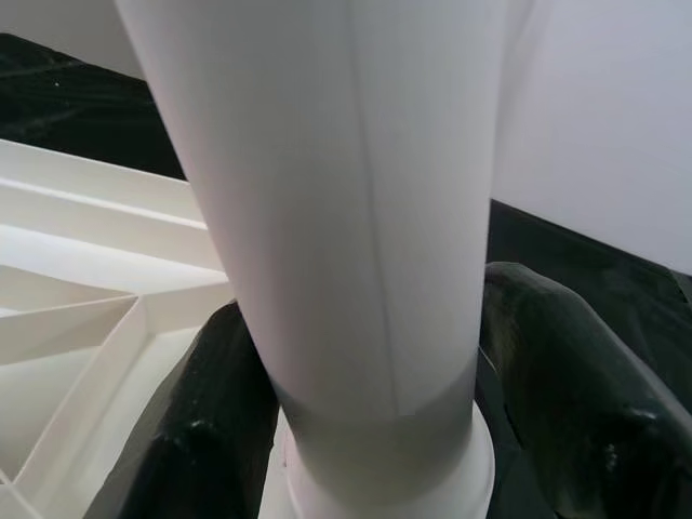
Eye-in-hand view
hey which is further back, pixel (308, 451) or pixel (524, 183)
pixel (524, 183)
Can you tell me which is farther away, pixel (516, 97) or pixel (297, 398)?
pixel (516, 97)
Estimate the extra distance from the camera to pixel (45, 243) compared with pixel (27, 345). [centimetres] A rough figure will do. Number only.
6
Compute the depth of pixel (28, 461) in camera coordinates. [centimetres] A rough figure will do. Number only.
19
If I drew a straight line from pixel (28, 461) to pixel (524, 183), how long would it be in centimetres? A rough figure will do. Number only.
40
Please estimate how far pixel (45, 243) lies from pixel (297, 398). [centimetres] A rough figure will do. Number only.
30
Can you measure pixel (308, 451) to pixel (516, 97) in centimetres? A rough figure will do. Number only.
38
